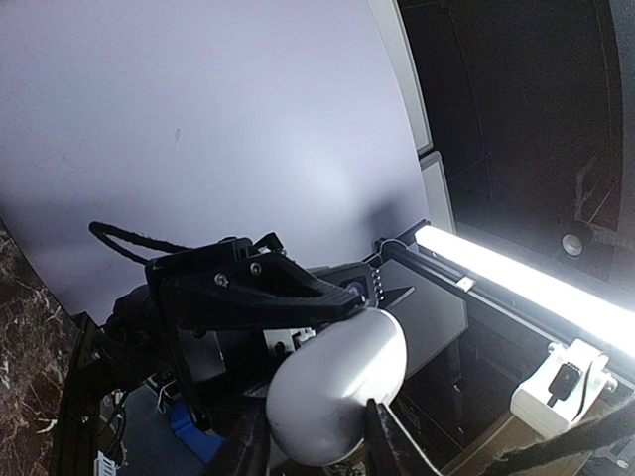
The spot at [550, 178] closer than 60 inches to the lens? No.
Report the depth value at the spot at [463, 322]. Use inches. 62.3 inches.
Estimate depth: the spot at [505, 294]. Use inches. 23.1 inches.
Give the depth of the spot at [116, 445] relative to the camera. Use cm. 45.0 centimeters.
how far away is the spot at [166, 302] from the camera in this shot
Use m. 0.149 meters.
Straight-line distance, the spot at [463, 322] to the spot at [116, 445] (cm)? 159.7 centimeters.
